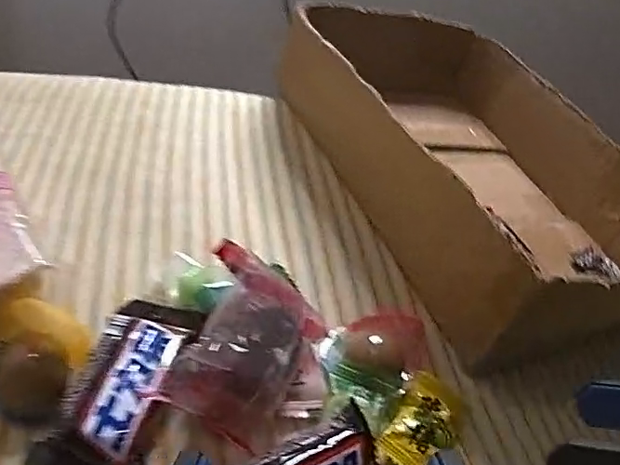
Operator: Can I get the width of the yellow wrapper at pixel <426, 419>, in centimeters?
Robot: 2.5cm.
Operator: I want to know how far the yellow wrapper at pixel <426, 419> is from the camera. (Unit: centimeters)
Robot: 21.1cm.
